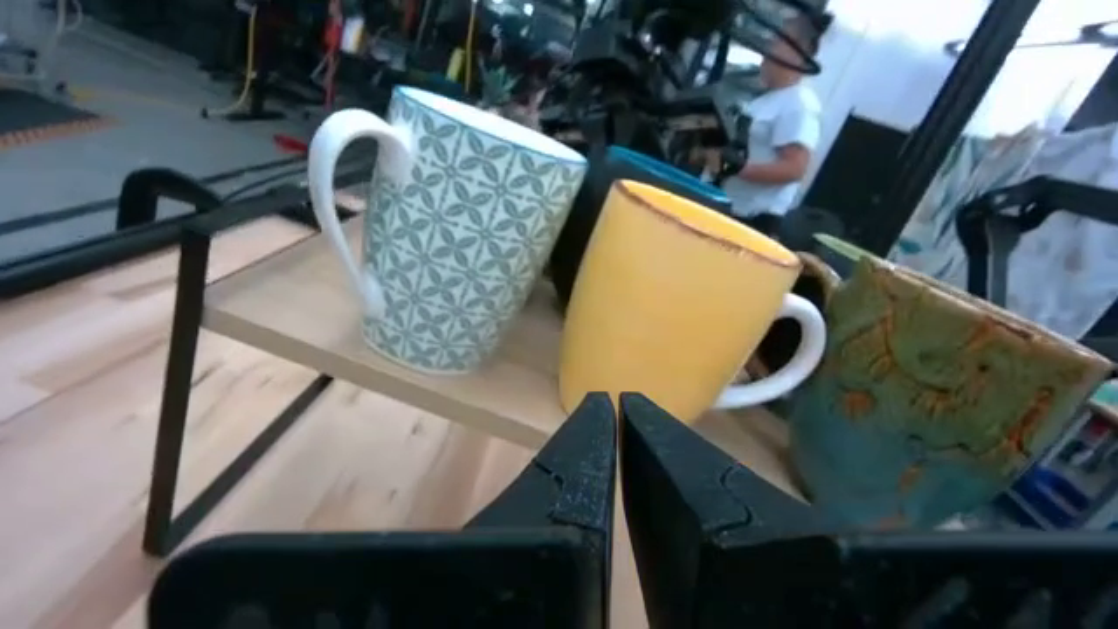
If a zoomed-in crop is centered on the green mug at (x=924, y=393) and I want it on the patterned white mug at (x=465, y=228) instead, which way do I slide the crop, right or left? Left.
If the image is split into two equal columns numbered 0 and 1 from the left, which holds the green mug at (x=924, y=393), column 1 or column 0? Column 1.
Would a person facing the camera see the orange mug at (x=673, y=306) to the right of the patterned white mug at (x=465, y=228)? No.
